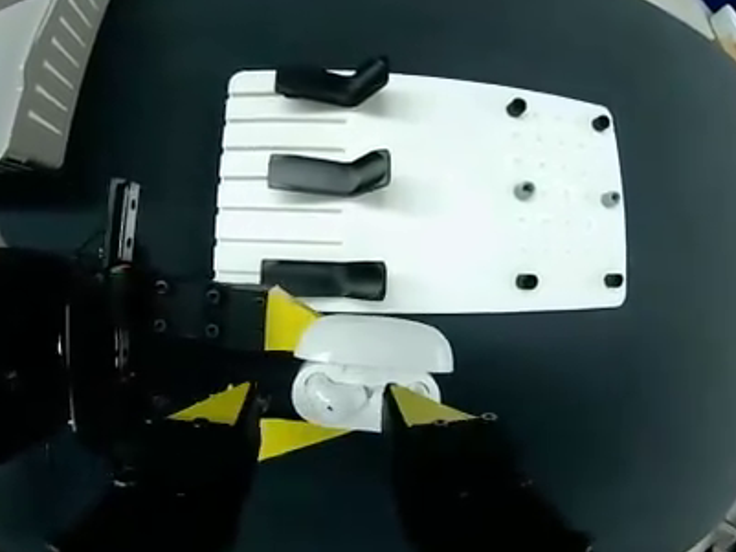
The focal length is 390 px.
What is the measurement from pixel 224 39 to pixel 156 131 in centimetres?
8.8

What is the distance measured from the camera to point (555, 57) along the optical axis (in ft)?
0.852

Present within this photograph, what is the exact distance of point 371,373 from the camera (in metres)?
0.126

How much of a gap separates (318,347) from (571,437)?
0.257 metres

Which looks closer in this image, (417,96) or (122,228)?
(122,228)

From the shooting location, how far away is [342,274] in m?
0.213

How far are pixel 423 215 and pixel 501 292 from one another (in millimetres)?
73

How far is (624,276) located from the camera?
0.255 meters

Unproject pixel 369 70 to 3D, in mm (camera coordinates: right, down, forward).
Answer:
(4, -119, 202)

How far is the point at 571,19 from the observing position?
26.3 cm

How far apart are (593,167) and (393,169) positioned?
0.159 metres

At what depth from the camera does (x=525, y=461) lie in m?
0.258

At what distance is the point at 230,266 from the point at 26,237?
0.188 metres

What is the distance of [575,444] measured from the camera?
0.261 metres

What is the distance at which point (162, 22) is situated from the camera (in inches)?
9.09

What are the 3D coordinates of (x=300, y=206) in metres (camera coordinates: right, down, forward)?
(-0.041, -0.043, 0.232)

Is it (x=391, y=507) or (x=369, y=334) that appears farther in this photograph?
(x=391, y=507)

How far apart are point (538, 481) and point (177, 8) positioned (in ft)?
1.589

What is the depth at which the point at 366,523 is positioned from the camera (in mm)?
247

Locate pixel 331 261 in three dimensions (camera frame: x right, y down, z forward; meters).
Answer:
(-0.021, -0.008, 0.218)

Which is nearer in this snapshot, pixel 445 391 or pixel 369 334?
pixel 369 334
